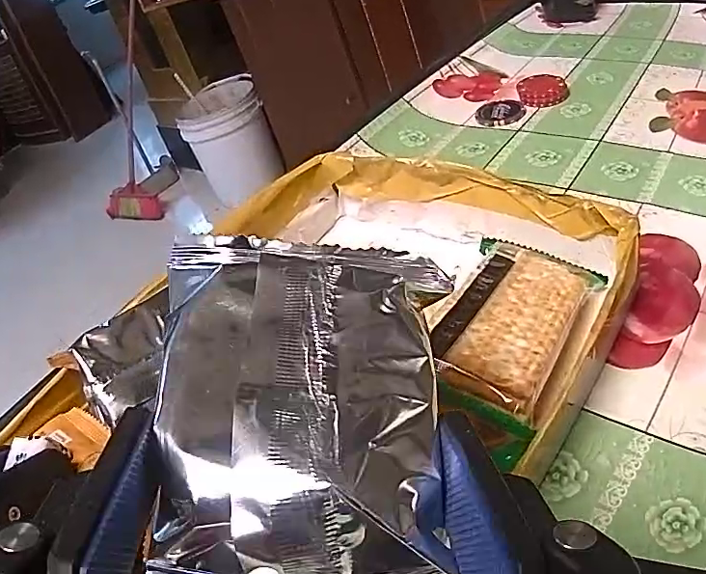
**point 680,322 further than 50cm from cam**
No.

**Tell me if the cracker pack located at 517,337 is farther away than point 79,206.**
No.

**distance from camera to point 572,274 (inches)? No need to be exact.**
9in.

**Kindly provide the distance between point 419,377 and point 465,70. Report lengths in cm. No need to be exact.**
41cm.

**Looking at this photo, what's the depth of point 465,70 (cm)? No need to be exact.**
47cm.

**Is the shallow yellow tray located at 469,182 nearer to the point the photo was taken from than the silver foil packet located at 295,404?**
No.

